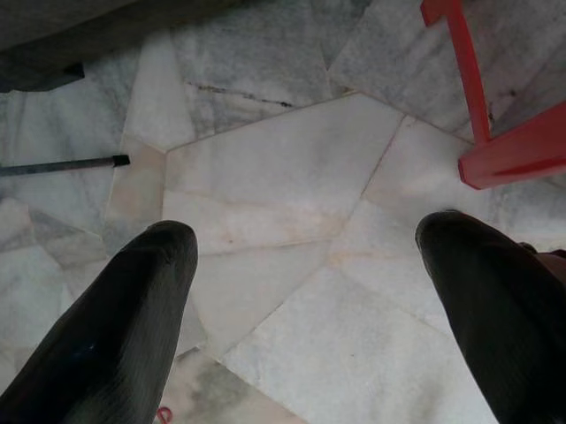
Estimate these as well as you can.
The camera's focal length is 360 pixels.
What's the camera depth reading for the surface at (368, 288)?
Approximately 25.5 inches.
Can you see whether the surface at (444, 295) or the surface at (523, 53) is farther from the camera?
The surface at (523, 53).
Along the viewing direction, how far away is the marble floor located at (283, 177)?
Approximately 26.4 inches.
